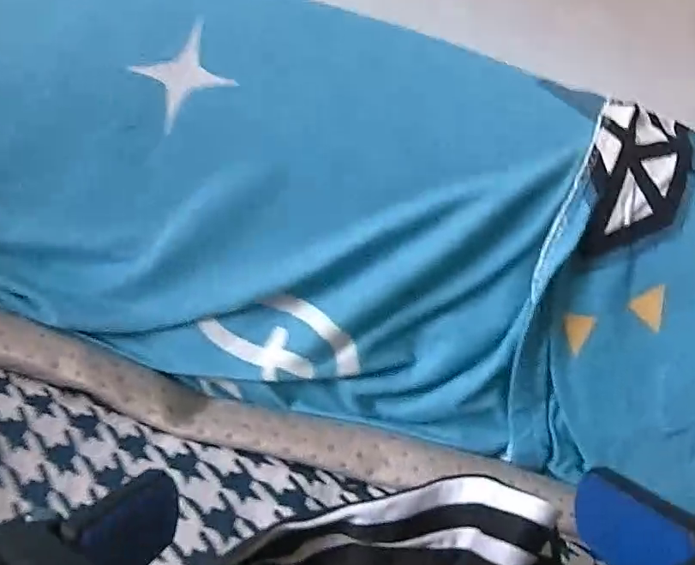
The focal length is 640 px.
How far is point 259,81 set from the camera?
0.875 feet

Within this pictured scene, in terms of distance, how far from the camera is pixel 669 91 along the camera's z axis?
0.310 meters

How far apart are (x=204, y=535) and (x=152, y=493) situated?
4.83 inches

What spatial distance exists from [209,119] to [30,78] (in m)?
0.097

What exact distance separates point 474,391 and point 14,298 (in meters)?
0.226

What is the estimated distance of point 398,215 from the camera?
26.7cm

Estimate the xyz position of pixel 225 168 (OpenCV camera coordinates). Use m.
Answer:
(-0.053, -0.050, 0.272)

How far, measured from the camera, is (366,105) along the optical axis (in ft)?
0.871

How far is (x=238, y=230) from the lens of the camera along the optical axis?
276mm

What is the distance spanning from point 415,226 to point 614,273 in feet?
0.299

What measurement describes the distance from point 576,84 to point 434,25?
8.6 cm

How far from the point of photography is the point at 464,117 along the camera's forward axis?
10.41 inches

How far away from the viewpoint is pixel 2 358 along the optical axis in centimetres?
26.7

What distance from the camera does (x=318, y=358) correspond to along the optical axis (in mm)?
282

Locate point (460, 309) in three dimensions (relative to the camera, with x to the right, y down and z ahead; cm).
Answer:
(4.9, 1.1, 27.7)

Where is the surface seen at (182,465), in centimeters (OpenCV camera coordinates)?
(-7.0, 7.5, 25.4)

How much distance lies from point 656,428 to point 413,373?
12.3cm

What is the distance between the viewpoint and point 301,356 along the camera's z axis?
0.282 m
